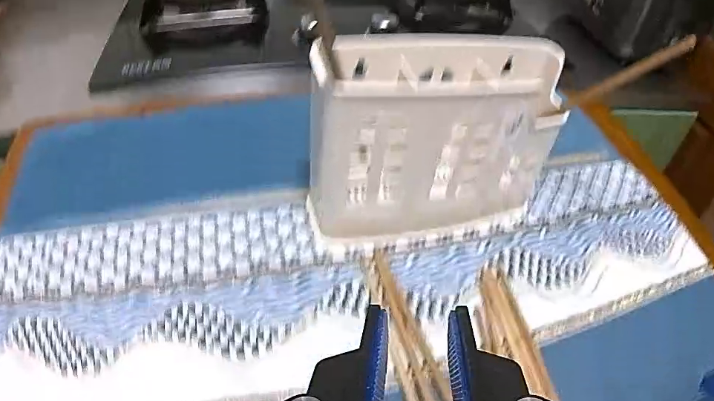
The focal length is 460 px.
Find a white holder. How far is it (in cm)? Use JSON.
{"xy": [432, 135], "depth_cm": 29.0}
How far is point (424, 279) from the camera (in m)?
0.341
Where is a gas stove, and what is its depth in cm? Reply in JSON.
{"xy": [217, 15], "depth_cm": 60.9}
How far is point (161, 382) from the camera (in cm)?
24.2
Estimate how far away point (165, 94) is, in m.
0.480
